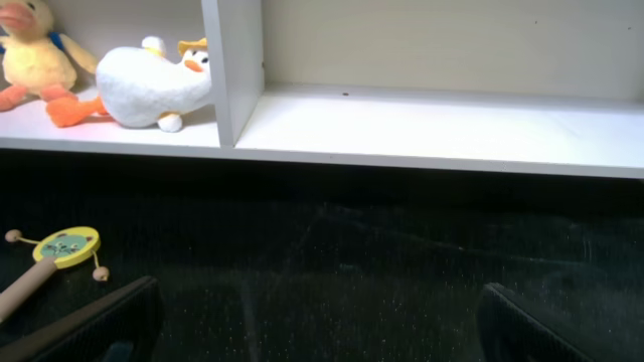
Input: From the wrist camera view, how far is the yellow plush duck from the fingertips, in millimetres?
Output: 436 mm
